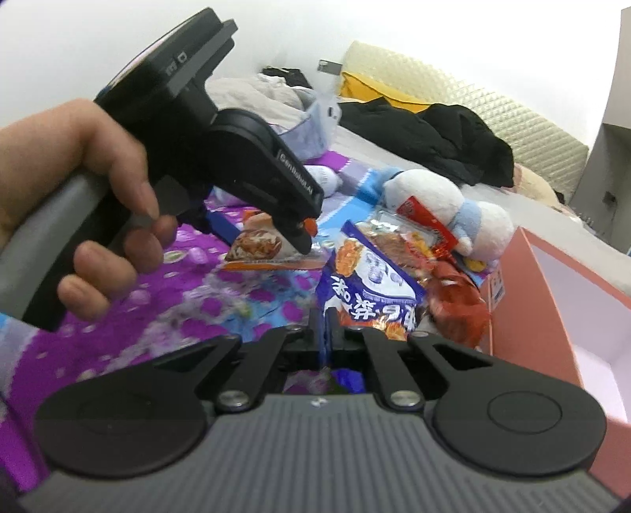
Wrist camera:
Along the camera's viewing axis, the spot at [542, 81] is 132.3 cm out.
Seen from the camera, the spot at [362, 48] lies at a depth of 168.2 cm.
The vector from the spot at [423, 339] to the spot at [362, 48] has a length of 212.3 cm.
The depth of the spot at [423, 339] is 8.4 cm.
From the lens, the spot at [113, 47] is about 72.8 cm away.
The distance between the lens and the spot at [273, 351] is 8.1 cm.
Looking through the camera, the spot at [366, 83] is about 163.3 cm away.
